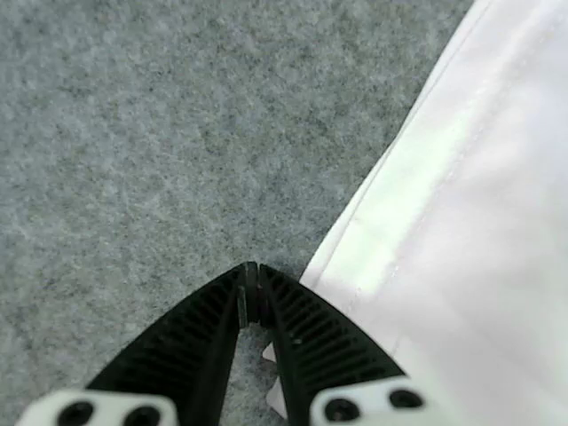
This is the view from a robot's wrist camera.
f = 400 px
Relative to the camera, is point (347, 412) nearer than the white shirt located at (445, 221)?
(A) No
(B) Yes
(B) Yes
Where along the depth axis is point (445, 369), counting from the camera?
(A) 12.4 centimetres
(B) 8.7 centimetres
(A) 12.4 centimetres
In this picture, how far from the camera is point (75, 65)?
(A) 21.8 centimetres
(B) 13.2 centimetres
(B) 13.2 centimetres
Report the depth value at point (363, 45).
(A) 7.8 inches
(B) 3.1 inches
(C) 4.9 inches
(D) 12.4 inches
(C) 4.9 inches
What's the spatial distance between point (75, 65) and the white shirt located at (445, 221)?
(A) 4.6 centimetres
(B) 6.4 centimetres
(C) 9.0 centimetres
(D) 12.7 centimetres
(D) 12.7 centimetres
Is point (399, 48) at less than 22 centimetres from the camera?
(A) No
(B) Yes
(B) Yes
